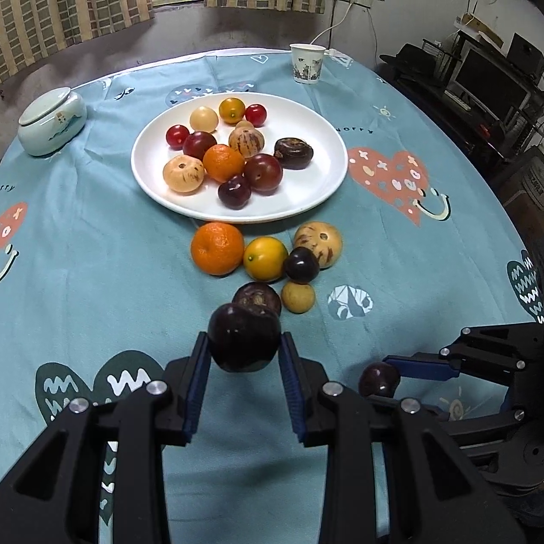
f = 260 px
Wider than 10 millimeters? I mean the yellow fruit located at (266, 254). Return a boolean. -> true
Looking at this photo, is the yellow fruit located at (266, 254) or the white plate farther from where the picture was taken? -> the white plate
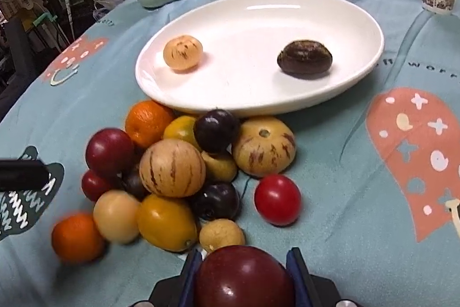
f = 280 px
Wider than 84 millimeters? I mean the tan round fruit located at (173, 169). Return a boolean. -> false
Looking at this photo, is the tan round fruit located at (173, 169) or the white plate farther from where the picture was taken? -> the white plate
